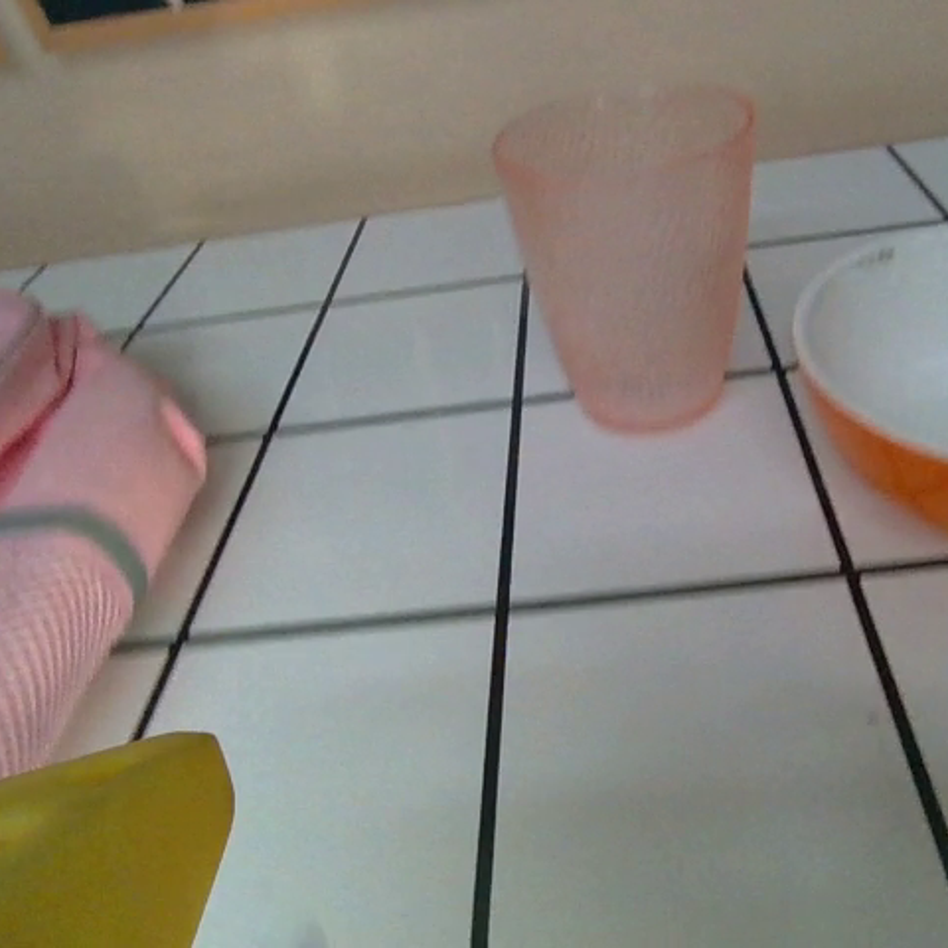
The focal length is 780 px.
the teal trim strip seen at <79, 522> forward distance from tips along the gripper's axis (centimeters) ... 12
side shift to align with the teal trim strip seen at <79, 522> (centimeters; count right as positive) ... -14
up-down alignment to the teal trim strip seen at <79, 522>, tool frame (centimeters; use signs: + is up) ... -3
